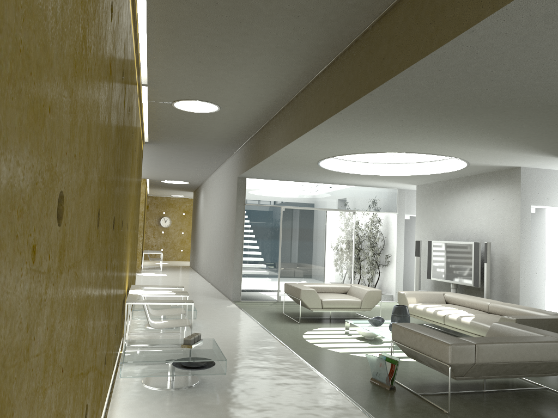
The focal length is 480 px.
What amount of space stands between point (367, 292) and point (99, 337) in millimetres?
6225

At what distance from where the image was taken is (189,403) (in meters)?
4.00

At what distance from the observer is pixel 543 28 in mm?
2867

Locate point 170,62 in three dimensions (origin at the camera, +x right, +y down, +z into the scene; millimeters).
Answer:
(-1210, -1634, 5378)

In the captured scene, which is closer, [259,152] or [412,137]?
[412,137]

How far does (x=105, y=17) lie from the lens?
208cm

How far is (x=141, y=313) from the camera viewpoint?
7245mm

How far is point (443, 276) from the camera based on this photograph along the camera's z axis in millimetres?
9228

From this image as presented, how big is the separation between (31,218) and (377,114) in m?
4.35

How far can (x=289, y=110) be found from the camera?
678cm

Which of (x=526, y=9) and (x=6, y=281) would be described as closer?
(x=6, y=281)

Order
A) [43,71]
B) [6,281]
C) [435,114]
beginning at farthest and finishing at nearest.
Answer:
1. [435,114]
2. [43,71]
3. [6,281]

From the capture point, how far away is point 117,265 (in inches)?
152

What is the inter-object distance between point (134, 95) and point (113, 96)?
8.75 ft

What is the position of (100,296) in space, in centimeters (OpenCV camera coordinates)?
(-95, 47, 257)

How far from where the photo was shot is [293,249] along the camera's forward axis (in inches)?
426

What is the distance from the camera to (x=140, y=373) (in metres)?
4.18

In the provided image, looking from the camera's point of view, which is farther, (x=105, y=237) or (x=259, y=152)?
(x=259, y=152)

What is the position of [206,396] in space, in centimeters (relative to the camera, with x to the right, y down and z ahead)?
(-63, 163, 419)

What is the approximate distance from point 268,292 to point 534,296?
5219 mm

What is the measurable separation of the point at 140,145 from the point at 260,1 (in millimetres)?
4769

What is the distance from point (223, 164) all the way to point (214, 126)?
4328mm

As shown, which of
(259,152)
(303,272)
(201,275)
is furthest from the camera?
(201,275)
